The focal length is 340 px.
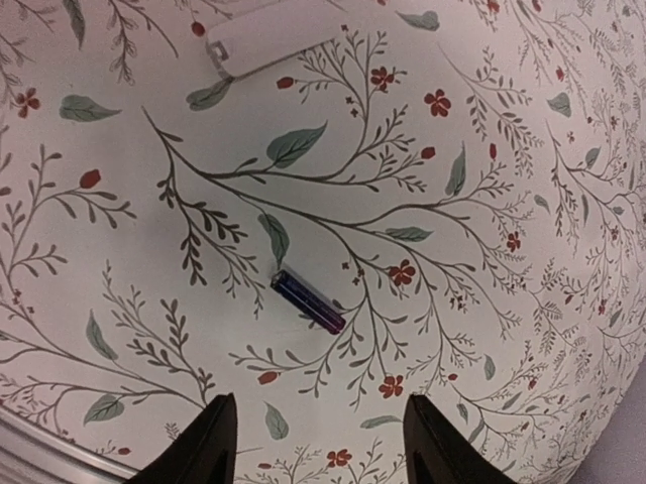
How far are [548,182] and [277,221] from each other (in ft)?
0.63

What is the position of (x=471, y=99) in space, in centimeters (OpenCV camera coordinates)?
(8.9, -8.1, 17.8)

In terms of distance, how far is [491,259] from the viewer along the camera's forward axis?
0.659 ft

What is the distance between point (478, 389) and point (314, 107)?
223 millimetres

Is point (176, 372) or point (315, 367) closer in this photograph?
point (176, 372)

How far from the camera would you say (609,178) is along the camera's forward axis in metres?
0.23

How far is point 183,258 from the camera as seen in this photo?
0.492ft

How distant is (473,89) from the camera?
177 mm

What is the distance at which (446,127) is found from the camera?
176 millimetres

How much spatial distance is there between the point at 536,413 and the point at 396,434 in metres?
0.17

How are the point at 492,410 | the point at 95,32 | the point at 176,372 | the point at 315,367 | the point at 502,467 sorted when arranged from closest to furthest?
the point at 95,32 < the point at 176,372 < the point at 315,367 < the point at 492,410 < the point at 502,467

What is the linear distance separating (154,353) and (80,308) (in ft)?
0.14

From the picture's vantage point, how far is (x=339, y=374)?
0.603 ft

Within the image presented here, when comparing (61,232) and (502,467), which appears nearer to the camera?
(61,232)

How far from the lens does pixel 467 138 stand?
18.1 cm

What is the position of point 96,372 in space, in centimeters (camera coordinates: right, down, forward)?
(-11.7, 7.1, 14.5)

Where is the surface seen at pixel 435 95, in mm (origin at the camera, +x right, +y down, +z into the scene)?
(63, -78, 171)

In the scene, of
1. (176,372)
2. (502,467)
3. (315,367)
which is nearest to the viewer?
(176,372)

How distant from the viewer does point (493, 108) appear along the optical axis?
0.601 feet

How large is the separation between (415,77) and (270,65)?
0.08m

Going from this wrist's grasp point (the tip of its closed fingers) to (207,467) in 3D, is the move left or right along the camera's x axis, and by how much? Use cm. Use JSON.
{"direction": "left", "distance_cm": 2.7}

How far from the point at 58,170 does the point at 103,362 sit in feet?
0.32

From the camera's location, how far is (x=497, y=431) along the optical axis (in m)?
0.24

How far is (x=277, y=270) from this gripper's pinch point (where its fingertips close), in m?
0.08

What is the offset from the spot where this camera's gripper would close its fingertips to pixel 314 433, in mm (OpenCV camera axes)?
(-4, 67, 94)

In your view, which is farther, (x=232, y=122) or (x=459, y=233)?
(x=459, y=233)

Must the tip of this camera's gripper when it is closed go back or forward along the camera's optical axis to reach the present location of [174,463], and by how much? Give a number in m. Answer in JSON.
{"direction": "back", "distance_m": 0.035}
